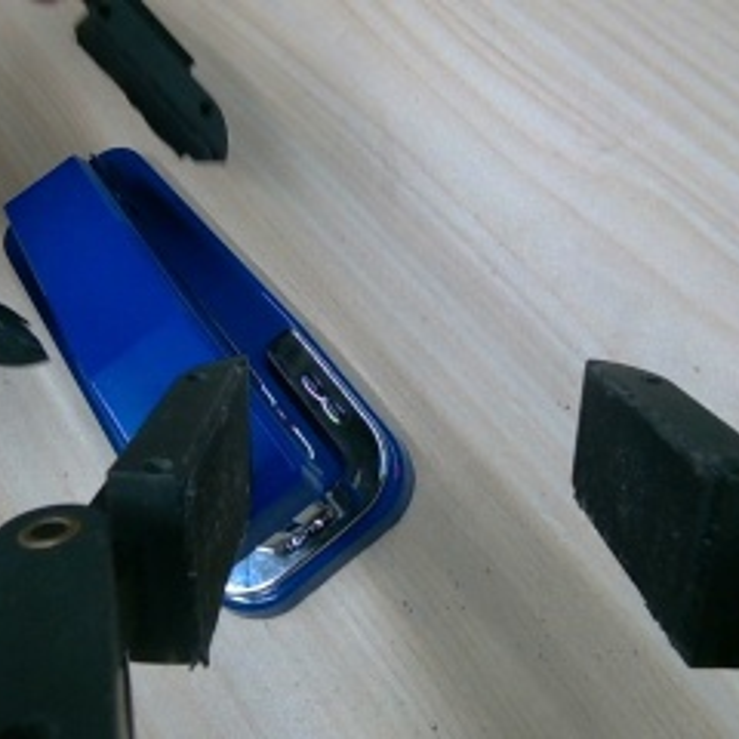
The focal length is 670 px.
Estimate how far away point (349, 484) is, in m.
0.150
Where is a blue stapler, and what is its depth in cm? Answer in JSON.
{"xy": [152, 300], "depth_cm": 14.3}
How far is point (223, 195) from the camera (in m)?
0.197
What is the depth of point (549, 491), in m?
0.158
